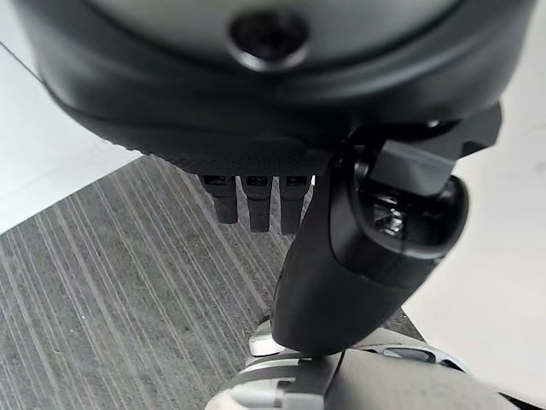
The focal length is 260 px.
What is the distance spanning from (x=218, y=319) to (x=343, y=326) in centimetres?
54.9

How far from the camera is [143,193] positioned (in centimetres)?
64.8

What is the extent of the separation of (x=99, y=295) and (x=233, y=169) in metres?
0.671

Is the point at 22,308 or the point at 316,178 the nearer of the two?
the point at 316,178

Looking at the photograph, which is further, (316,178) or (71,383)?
(71,383)

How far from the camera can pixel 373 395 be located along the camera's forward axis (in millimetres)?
108

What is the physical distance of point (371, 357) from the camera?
0.128 metres

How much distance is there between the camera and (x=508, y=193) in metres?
0.235

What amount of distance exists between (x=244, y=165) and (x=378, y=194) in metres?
0.039

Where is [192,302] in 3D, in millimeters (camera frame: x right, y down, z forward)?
(-210, 197, 590)

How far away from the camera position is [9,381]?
0.529m

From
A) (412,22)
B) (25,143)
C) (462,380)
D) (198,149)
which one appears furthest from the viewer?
(25,143)

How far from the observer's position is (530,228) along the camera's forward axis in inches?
9.27

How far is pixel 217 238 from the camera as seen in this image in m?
0.628

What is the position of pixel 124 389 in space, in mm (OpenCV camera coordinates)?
(-337, 364, 544)

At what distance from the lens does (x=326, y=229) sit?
7.1 centimetres

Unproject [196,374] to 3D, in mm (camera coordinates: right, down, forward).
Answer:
(-189, 339, 558)

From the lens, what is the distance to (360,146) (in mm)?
63

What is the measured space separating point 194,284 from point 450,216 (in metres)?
0.613

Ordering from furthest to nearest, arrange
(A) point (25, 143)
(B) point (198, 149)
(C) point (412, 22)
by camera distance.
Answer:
(A) point (25, 143) > (B) point (198, 149) > (C) point (412, 22)

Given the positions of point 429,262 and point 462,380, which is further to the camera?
point 462,380

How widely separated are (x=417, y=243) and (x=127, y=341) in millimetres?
679

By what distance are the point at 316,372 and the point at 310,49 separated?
0.130 meters
